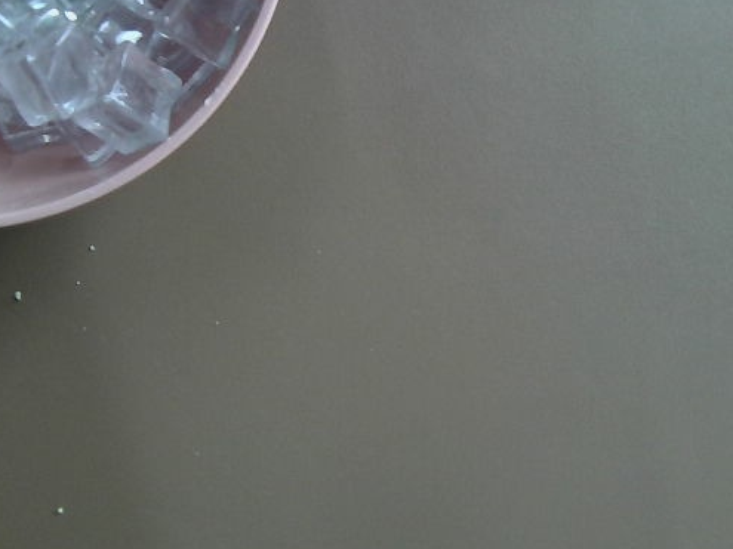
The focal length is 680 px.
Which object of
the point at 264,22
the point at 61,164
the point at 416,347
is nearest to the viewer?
the point at 264,22

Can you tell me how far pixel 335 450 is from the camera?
0.321m

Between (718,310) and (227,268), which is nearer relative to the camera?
(227,268)

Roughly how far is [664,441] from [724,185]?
12.6 cm

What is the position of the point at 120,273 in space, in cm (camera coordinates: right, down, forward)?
(-10.6, -0.1, 29.0)

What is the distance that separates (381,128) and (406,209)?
0.037 m

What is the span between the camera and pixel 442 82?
293mm

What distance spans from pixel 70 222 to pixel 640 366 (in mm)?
268

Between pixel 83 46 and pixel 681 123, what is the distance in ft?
0.832

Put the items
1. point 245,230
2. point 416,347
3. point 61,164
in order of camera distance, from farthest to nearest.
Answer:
point 416,347 > point 245,230 > point 61,164

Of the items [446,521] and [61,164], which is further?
[446,521]

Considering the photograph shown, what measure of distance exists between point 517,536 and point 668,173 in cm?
18.7

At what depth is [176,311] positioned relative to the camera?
0.297 meters

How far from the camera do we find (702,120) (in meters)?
0.314

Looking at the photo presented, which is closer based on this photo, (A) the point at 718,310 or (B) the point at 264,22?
(B) the point at 264,22

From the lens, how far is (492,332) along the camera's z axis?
12.61 inches

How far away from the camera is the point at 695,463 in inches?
13.74

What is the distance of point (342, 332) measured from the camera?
31.0cm

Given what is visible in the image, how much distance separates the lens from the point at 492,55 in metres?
0.294

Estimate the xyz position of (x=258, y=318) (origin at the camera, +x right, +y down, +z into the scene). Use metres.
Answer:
(-0.048, 0.020, 0.303)

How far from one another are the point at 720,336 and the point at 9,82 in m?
0.321

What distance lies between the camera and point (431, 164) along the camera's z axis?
30.0cm

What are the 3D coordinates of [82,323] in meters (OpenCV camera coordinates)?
(-0.123, 0.021, 0.292)
